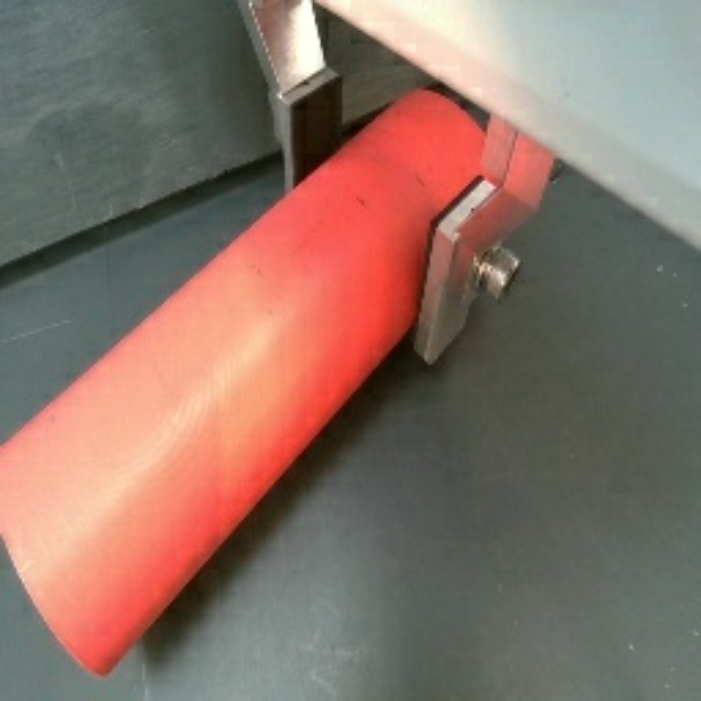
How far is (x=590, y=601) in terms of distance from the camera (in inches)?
4.32

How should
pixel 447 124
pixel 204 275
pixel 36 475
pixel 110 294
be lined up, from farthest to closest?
1. pixel 110 294
2. pixel 447 124
3. pixel 204 275
4. pixel 36 475

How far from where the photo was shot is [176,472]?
0.103m

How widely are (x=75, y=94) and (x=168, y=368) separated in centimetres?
12.7

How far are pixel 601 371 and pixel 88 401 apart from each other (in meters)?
0.152

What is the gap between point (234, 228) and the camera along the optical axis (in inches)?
7.37

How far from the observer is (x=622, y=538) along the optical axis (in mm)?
116

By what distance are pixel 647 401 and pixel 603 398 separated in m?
0.013

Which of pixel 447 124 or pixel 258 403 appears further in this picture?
pixel 447 124

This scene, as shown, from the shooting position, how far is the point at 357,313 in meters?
0.123

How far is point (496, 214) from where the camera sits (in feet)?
0.363

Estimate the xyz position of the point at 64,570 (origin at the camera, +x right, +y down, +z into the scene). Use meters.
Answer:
(-0.062, 0.036, 0.094)

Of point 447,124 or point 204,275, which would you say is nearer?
point 204,275

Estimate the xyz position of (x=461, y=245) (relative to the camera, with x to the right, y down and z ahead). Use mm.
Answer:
(30, -21, 109)

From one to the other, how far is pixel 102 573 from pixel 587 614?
0.118 meters

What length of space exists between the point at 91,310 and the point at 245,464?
0.342 feet

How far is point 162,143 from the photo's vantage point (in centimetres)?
18.5

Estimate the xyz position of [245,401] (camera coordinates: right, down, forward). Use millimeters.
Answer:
(-25, 9, 110)

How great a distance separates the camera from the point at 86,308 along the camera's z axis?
0.174 m

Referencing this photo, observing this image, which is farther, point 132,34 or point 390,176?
point 132,34

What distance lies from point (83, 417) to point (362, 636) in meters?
0.082

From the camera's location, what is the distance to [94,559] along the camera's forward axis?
9.6 centimetres

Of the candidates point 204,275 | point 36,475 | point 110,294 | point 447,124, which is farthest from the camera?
point 110,294
